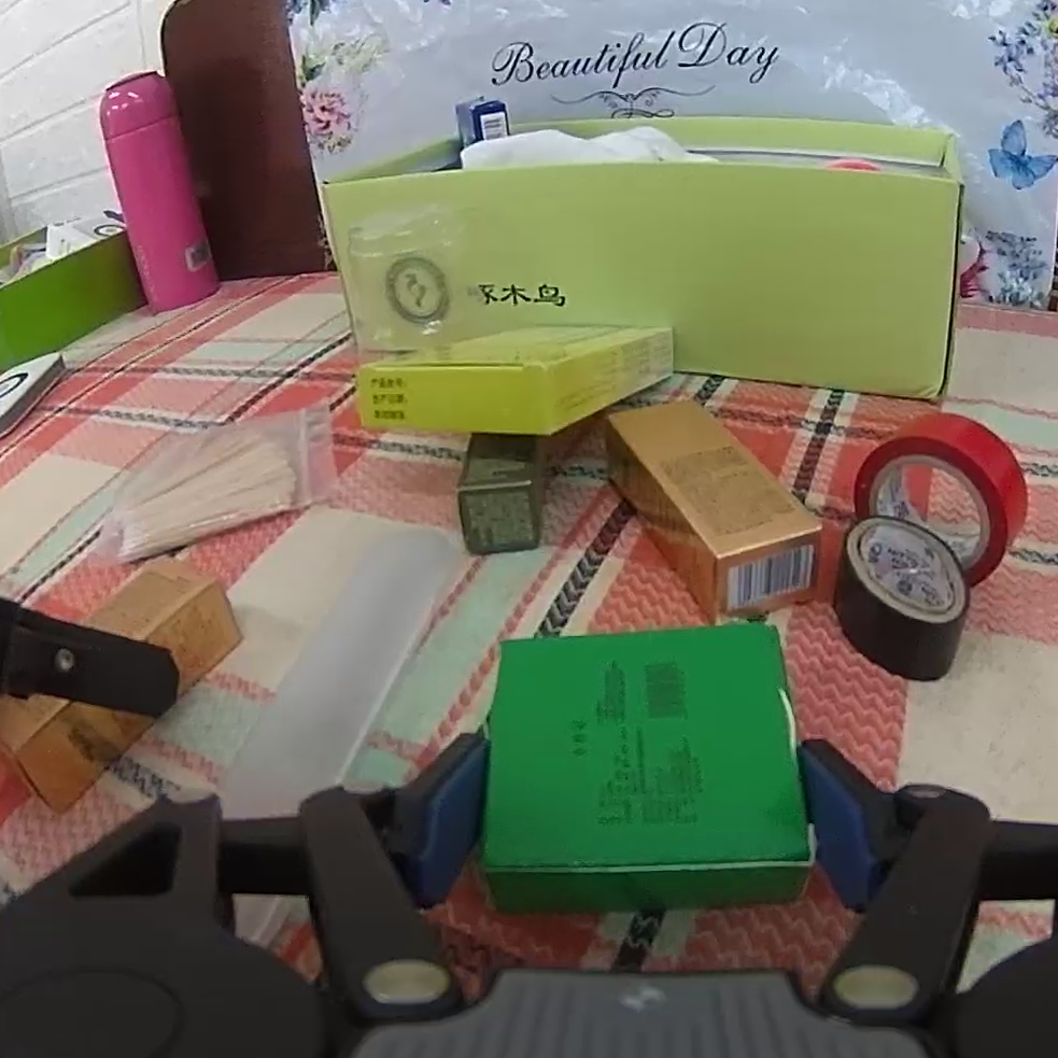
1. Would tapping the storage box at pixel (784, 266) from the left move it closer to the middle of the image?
no
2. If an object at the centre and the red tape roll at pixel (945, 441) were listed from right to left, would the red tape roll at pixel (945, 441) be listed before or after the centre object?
before
